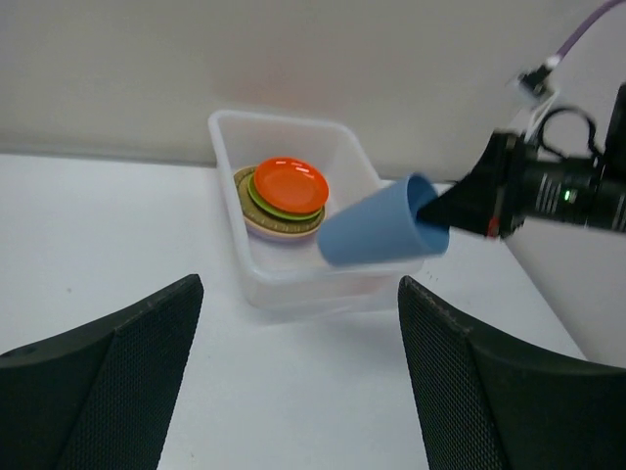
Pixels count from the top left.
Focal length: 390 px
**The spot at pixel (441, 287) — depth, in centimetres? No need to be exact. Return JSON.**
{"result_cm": 79}

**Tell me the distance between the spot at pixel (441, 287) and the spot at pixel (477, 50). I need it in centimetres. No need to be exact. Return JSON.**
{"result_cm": 49}

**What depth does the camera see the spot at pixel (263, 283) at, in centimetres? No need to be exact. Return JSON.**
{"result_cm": 51}

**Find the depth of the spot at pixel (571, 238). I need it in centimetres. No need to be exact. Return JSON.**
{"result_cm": 85}

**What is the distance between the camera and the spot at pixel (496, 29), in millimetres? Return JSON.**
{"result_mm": 756}

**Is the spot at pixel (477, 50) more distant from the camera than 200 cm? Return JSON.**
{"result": false}

